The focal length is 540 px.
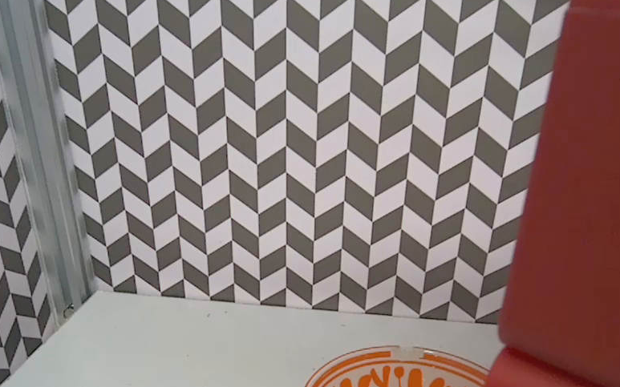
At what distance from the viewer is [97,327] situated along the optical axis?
436mm

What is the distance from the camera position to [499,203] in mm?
502

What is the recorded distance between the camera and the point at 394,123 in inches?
19.20

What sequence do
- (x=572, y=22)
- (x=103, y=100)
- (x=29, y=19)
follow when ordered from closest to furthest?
(x=572, y=22) → (x=29, y=19) → (x=103, y=100)

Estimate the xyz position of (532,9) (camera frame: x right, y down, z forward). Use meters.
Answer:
(0.163, -0.125, 0.461)

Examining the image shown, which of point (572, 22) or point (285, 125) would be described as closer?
point (572, 22)

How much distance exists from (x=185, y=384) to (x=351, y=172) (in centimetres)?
23.0

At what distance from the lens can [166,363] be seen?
39.7 cm

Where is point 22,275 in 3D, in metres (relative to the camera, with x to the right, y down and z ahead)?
(-0.273, 0.072, 0.476)

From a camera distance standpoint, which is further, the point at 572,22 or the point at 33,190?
the point at 33,190

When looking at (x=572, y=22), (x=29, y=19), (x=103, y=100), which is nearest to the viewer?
(x=572, y=22)

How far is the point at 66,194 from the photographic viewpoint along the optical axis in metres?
0.494

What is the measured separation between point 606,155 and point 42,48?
458 mm

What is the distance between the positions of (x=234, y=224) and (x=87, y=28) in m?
0.205

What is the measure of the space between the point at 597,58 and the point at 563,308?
0.049 m

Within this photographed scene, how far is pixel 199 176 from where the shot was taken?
1.664ft

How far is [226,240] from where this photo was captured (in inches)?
20.40

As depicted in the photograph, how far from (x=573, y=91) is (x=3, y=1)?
0.447m

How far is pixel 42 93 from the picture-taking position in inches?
18.20

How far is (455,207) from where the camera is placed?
50.4 cm

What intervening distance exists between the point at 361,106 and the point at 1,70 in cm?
30.6

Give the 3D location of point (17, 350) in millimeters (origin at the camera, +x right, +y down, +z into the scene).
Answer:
(-277, 138, 463)
